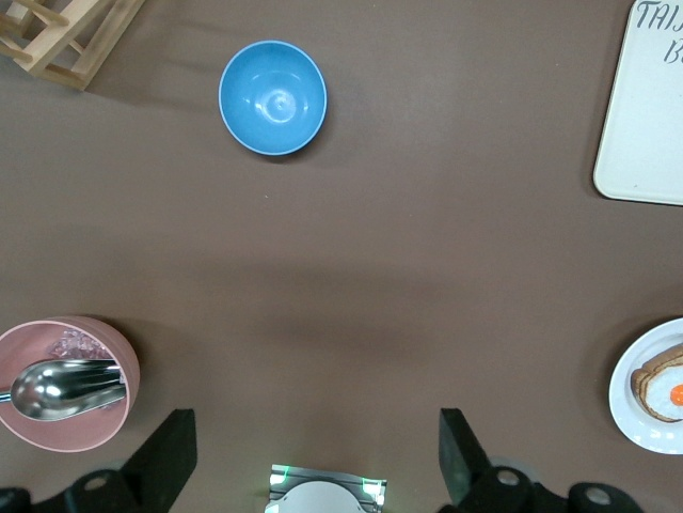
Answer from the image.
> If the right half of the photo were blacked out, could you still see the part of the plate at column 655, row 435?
no
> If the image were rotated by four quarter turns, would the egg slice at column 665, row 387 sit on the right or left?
right
